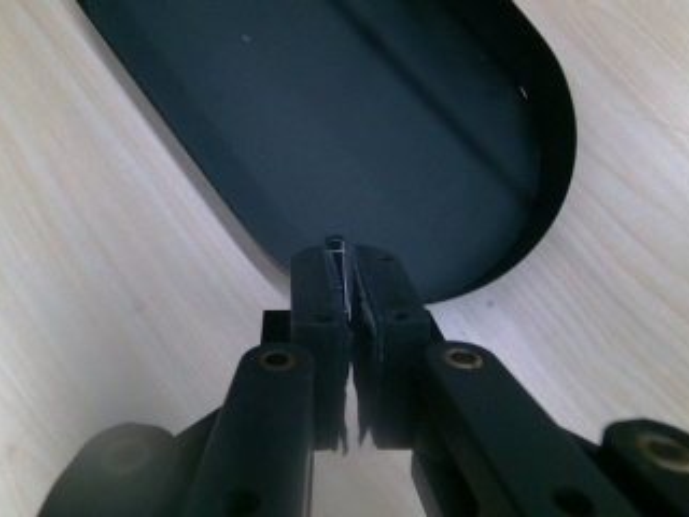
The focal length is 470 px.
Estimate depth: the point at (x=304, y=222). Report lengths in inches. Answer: 8.6 in.
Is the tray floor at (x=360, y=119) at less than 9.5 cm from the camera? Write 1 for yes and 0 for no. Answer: 0
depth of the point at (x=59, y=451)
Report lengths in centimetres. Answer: 19.4 cm.
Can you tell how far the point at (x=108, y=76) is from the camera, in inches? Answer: 8.8 in.
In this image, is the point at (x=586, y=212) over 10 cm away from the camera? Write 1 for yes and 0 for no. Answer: 1
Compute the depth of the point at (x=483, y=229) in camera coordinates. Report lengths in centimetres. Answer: 22.5 cm.
